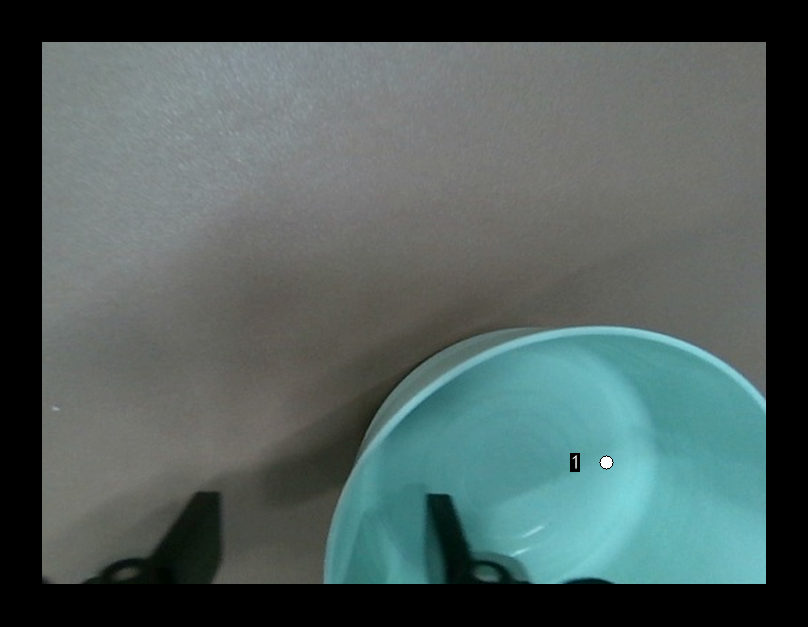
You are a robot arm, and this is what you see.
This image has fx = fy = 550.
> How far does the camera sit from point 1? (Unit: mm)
171
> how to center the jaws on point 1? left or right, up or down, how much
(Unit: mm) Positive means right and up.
(89, 14)
